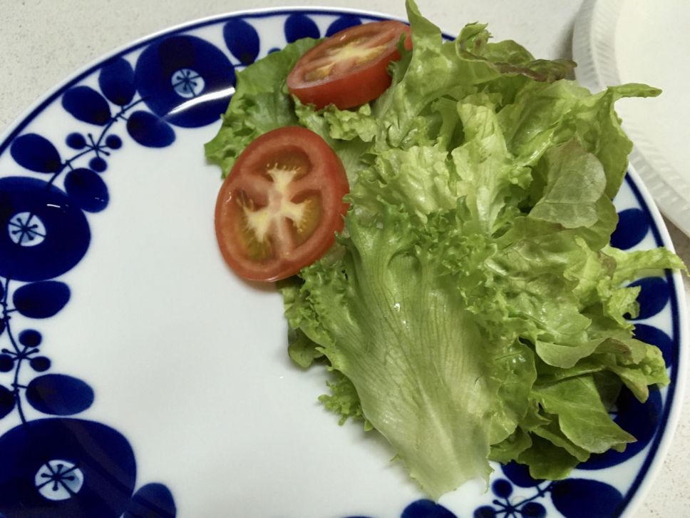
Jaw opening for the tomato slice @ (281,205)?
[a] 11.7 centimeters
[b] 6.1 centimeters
b
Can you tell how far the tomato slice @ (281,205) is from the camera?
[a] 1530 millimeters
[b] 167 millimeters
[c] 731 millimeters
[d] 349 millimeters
d
